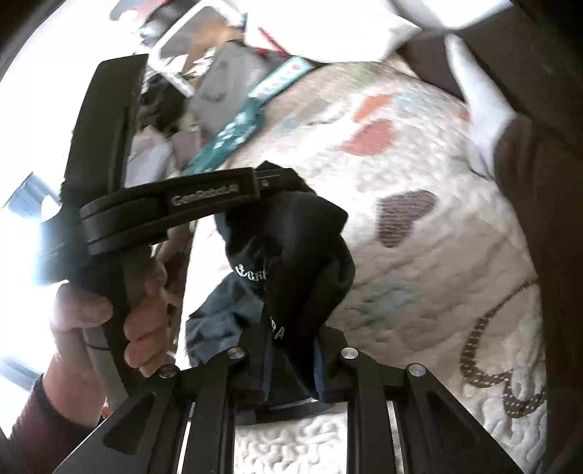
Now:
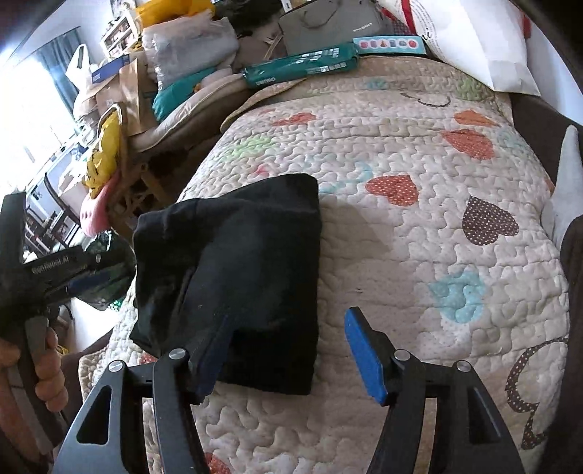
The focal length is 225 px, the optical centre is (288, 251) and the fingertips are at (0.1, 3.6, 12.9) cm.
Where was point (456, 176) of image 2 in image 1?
[365, 185]
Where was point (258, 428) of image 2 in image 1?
[272, 450]
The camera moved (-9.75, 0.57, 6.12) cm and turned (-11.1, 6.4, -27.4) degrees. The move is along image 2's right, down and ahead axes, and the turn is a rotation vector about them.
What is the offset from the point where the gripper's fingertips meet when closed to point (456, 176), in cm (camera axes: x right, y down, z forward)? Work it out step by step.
Same point in image 1: (365, 185)
Lens distortion: too large to triangulate
Estimated depth ≈ 21.0 cm
Right of the camera ≈ 21.0 cm
Down from the camera ≈ -9.3 cm
Offset = (right, down, depth) - fingertips = (21.0, -9.3, 21.0) - (0.1, 3.6, 12.9) = (20.9, -12.9, 8.1) cm
Would the fingertips close on that exact spot? no
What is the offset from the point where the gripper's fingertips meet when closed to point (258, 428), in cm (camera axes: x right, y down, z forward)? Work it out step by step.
Same point in image 1: (272, 450)
Lens distortion: too large to triangulate
Estimated depth ≈ 12.6 cm
Right of the camera ≈ -2.2 cm
Down from the camera ≈ 13.0 cm
Offset = (right, down, depth) - fingertips = (-2.2, 13.0, 12.6) - (0.1, 3.6, 12.9) = (-2.3, 9.4, -0.3) cm
Would the fingertips close on that exact spot? no
